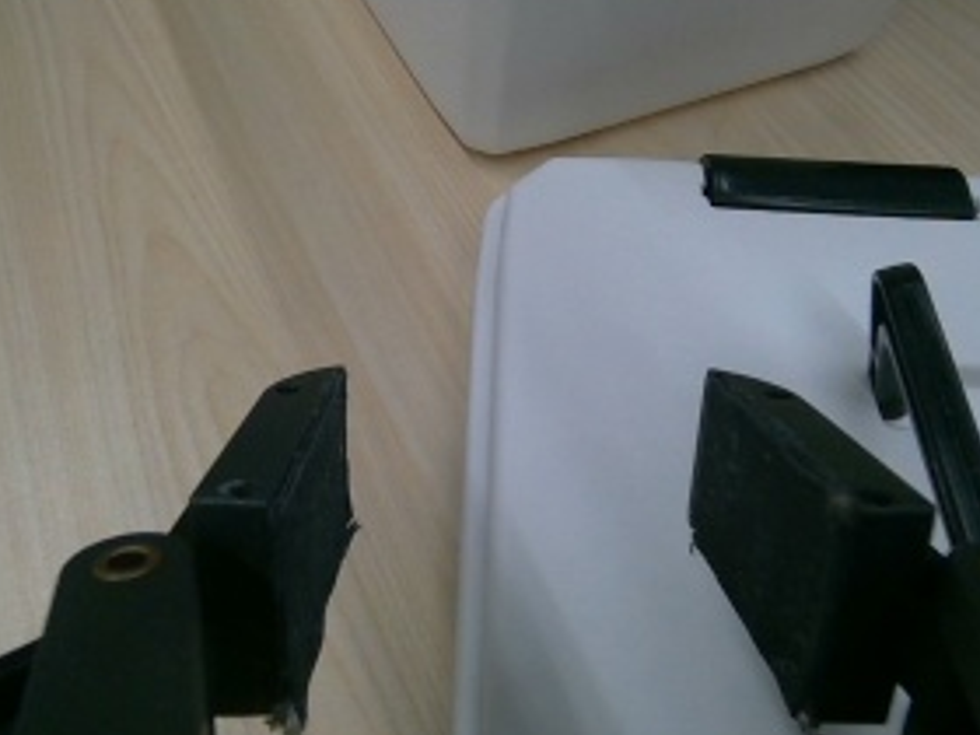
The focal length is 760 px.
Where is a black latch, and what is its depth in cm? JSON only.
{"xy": [838, 187], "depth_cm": 19.2}
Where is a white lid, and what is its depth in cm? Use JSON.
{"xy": [600, 390], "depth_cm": 16.4}
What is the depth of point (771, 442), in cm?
8.2
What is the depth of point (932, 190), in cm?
19.3
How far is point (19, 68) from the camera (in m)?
0.252
